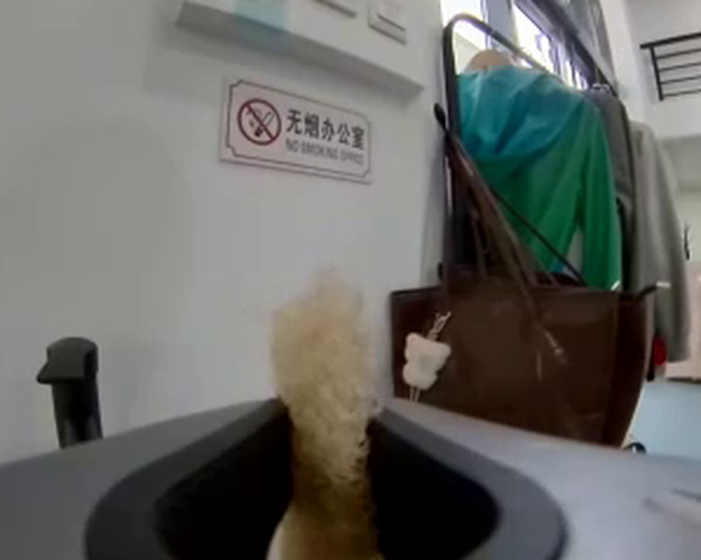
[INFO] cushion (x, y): No cushion in view
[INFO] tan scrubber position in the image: (x=322, y=502)
